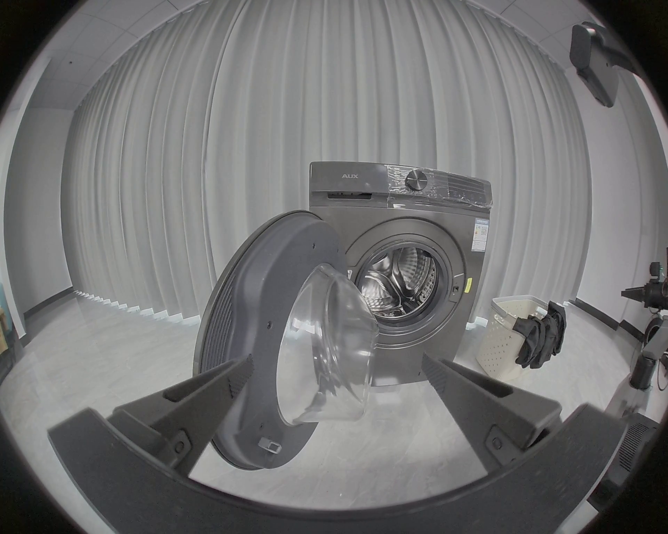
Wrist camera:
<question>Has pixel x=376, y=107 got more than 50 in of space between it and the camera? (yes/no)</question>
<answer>No.</answer>
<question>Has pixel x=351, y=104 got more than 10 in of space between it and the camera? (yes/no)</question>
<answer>Yes.</answer>
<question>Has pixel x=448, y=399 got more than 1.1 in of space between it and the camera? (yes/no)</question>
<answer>Yes.</answer>
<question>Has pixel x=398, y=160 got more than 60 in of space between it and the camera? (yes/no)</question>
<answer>No.</answer>
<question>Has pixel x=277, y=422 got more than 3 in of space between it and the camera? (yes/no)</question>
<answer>Yes.</answer>
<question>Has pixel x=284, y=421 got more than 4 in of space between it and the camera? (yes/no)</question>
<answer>Yes.</answer>
